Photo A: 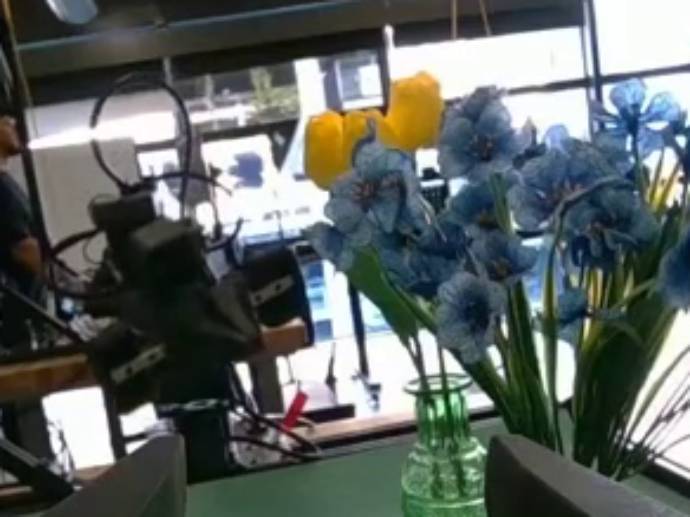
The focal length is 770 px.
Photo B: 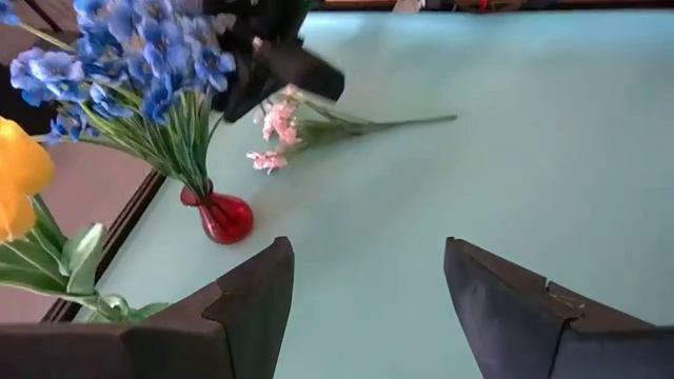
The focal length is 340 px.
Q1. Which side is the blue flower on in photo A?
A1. right

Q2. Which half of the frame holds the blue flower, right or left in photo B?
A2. left

